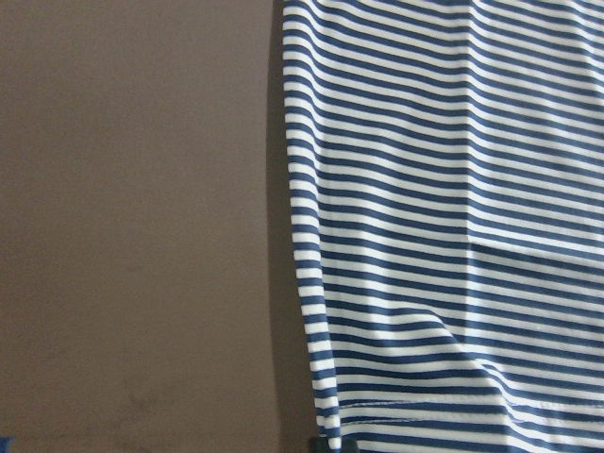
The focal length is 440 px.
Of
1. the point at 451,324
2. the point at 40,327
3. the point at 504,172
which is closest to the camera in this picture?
the point at 40,327

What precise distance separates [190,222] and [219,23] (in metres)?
0.083

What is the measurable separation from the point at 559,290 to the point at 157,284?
0.590 feet

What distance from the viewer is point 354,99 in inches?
7.95

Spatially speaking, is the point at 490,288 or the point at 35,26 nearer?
the point at 35,26

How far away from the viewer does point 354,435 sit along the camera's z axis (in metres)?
0.166

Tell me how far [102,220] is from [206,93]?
6.4 cm

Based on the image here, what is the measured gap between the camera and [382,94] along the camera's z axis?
0.677 feet

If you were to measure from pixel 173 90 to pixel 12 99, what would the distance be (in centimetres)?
5.9

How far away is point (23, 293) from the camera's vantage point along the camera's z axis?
0.159 meters

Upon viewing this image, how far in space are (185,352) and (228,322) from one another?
0.063ft

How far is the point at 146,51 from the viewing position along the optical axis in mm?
175

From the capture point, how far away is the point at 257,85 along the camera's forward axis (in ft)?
0.593

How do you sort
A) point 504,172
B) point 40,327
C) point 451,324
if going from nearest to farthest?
point 40,327
point 451,324
point 504,172

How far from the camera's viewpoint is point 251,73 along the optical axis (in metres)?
0.181

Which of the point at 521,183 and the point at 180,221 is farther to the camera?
the point at 521,183

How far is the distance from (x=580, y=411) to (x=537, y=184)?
10.6cm

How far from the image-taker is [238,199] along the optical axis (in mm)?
174

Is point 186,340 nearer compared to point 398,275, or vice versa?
point 186,340

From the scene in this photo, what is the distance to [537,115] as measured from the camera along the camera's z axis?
22.0 centimetres

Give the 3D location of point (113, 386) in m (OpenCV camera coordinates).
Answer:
(-0.069, 0.057, 0.160)

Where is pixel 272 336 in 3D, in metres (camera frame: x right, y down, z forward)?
(-0.012, 0.042, 0.170)

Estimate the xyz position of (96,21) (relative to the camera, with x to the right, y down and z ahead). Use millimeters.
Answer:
(-81, -82, 173)
